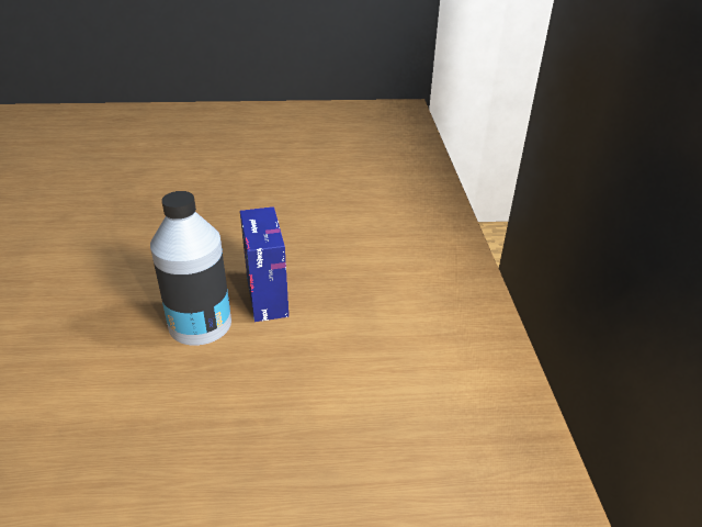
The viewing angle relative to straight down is 53°.
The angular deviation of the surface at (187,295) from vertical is 0°.
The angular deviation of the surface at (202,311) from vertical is 0°.
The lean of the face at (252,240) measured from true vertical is 89°.
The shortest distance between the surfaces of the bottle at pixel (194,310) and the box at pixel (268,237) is 24 millimetres.
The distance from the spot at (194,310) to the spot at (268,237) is 104 millimetres.
